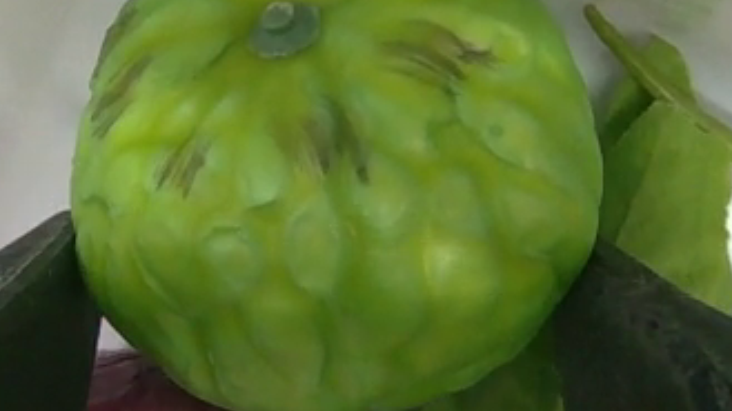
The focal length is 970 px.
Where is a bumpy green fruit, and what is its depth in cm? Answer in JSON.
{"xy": [339, 178], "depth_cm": 10.7}
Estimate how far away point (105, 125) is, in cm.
12.1
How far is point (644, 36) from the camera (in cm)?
15.1
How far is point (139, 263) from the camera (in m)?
0.114
